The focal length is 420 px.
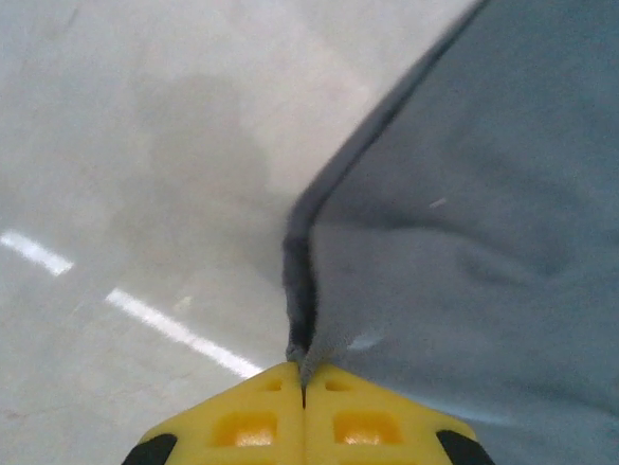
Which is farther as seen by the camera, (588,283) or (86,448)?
(588,283)

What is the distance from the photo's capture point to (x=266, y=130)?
13.9 centimetres

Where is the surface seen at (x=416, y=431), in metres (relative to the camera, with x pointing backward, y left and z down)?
(-0.063, -0.016, 0.030)

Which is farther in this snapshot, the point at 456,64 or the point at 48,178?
the point at 456,64

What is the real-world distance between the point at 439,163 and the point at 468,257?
1.65 inches

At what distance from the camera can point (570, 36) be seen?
160mm

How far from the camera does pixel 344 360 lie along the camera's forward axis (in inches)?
6.65

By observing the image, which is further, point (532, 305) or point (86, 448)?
point (532, 305)

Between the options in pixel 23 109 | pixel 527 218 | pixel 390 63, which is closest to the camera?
pixel 23 109

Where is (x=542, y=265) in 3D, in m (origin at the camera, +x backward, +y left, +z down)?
(-0.183, -0.102, 0.014)

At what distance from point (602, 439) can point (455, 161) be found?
17.9cm

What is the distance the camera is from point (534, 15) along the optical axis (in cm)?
15.4

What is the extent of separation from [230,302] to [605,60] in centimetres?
17.5

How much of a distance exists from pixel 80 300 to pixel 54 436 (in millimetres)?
55

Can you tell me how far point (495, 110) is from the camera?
0.159m

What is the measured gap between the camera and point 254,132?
5.45 inches

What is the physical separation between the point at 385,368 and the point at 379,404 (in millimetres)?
109

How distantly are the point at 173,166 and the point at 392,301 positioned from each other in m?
0.098

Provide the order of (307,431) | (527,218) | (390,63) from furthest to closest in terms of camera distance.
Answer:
(527,218), (390,63), (307,431)

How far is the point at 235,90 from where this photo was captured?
0.133 m

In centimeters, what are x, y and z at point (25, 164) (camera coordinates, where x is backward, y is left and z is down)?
(-12.3, 8.6, -2.1)

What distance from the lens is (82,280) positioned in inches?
5.35

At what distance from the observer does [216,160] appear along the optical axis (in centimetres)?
13.8
